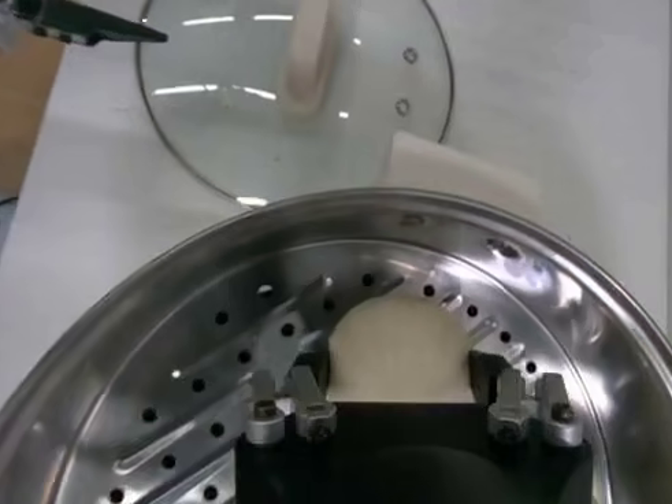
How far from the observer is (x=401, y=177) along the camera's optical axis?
229 mm

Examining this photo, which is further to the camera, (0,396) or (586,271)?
(0,396)

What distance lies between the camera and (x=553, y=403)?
5.87 inches

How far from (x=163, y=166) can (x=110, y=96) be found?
0.08m

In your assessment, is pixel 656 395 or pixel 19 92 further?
pixel 19 92

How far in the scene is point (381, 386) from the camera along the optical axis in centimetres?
22.0

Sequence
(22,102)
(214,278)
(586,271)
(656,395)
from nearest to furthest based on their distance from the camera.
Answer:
1. (656,395)
2. (586,271)
3. (214,278)
4. (22,102)

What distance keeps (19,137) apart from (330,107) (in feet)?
3.35

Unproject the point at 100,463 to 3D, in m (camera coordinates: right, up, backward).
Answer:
(-0.116, -0.104, -0.231)

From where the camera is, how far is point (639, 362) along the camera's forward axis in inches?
6.95

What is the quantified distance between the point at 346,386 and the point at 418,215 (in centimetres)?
9.3

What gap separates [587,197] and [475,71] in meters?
0.17

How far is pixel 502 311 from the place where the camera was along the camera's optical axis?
0.24 meters

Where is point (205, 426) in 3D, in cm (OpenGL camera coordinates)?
(-6.8, -9.2, -24.3)

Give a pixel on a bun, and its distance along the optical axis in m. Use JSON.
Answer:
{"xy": [400, 349], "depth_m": 0.226}

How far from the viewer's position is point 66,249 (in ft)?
1.23

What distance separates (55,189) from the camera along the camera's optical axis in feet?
1.26

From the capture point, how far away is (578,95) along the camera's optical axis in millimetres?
449
